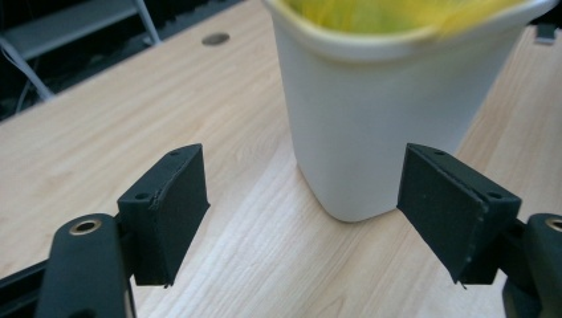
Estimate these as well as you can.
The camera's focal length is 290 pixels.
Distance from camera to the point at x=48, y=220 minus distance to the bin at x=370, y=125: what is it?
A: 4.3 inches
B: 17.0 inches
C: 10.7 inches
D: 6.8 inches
A
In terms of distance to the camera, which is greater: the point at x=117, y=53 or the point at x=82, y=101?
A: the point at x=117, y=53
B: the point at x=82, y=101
A
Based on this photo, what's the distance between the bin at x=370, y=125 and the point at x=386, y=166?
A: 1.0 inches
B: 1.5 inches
B
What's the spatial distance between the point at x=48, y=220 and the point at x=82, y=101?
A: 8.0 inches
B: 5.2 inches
A
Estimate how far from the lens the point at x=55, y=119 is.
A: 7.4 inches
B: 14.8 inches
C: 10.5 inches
B
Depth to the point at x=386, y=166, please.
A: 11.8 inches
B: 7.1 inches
B
